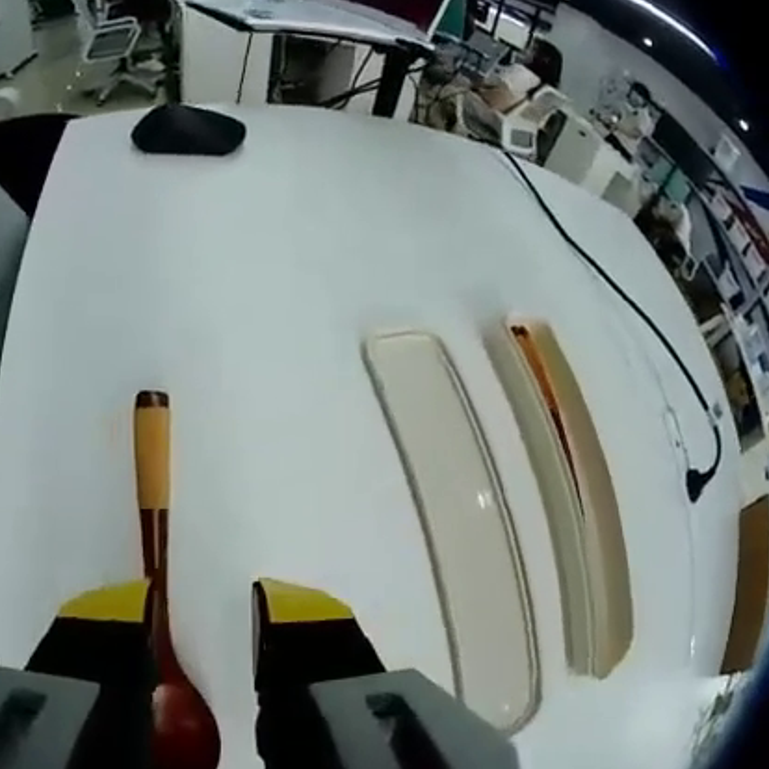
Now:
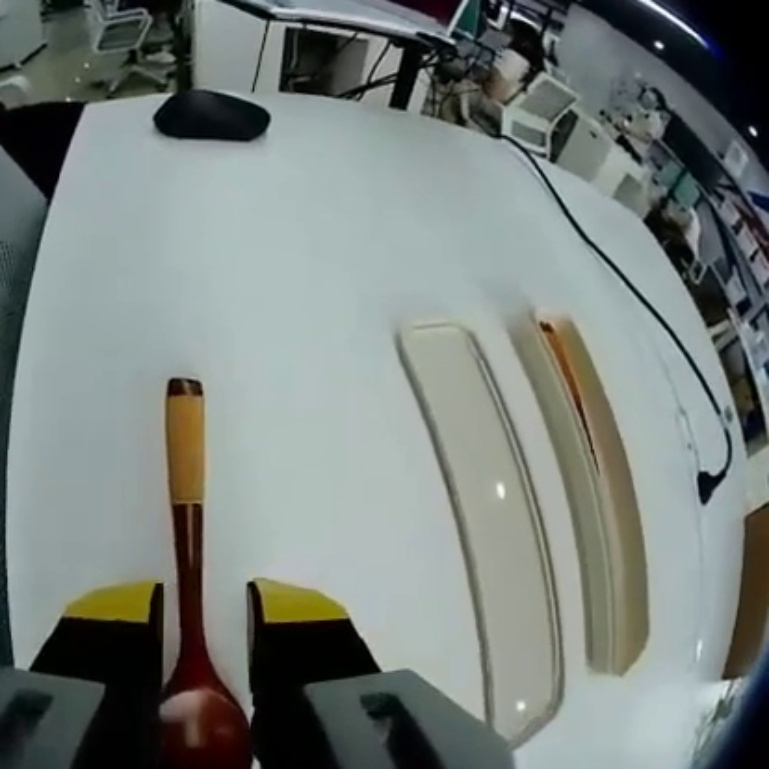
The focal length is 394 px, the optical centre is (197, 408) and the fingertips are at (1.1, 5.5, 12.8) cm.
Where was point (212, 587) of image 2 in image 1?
[177, 588]
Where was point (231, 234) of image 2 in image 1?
[204, 249]
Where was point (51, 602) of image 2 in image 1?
[30, 604]
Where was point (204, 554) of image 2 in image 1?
[169, 557]
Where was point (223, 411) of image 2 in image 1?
[190, 421]
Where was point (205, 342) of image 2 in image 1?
[175, 355]
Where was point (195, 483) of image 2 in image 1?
[162, 490]
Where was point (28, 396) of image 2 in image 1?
[10, 407]
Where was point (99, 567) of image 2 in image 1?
[77, 570]
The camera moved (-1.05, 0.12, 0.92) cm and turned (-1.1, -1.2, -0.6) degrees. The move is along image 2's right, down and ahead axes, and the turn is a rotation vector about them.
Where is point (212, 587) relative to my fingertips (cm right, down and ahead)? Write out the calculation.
In image 1: (177, 588)
Lens distortion: too large to triangulate
Depth by eye ≈ 14.1 cm
Right of the camera ≈ 0.6 cm
Down from the camera ≈ 7.0 cm
Offset = (right, down, depth) - fingertips = (0.6, 7.0, 14.1) - (1.1, 5.5, 12.8) = (-0.5, 1.5, 1.3) cm
Between the fingers? maybe
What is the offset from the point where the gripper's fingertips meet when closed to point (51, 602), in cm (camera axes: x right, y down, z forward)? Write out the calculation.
In image 1: (30, 604)
Lens distortion: too large to triangulate
Depth by eye ≈ 13.8 cm
Right of the camera ≈ -5.9 cm
Down from the camera ≈ 7.9 cm
Offset = (right, down, depth) - fingertips = (-5.9, 7.9, 13.8) - (1.1, 5.5, 12.8) = (-7.0, 2.4, 1.0) cm
Between the fingers? no
